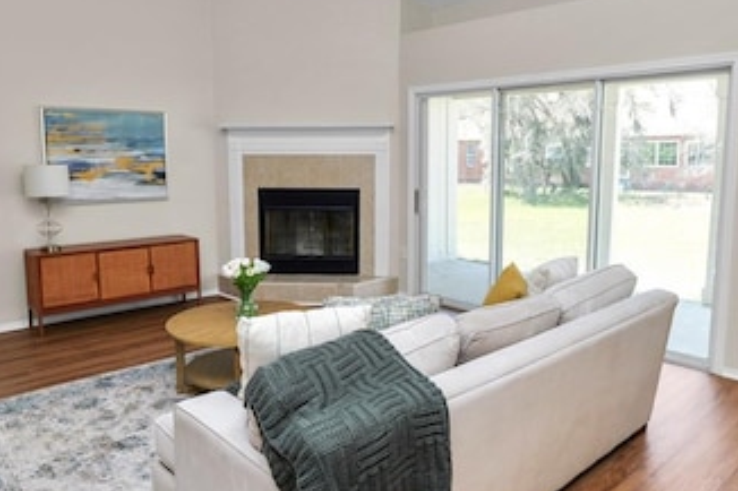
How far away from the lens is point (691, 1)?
390 cm

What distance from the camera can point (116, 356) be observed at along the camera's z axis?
4.36m

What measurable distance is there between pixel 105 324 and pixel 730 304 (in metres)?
4.73

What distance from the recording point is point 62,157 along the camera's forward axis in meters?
5.16

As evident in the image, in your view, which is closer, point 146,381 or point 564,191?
point 146,381

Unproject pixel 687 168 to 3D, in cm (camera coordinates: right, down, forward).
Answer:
(215, -52, 417)

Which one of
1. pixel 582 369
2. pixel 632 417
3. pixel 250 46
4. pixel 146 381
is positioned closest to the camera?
pixel 582 369

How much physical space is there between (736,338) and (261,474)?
11.5 ft

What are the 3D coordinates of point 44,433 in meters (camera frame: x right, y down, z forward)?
(-1.69, 0.97, 3.16)

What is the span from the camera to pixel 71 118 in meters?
5.15

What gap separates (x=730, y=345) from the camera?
4.02m

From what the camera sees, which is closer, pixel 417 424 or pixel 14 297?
pixel 417 424

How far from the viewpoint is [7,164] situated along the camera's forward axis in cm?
491

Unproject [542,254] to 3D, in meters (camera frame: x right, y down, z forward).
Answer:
(1.44, 0.07, 5.13)

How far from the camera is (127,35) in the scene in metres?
5.38

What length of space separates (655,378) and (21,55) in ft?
16.7

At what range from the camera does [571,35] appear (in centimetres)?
451

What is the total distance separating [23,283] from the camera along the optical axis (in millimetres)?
5076

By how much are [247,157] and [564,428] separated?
4359 mm

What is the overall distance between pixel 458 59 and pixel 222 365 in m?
3.22

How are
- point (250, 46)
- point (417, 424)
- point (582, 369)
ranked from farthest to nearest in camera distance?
point (250, 46) > point (582, 369) > point (417, 424)

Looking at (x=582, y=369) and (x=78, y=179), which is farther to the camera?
(x=78, y=179)

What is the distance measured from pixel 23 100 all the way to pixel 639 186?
486 centimetres
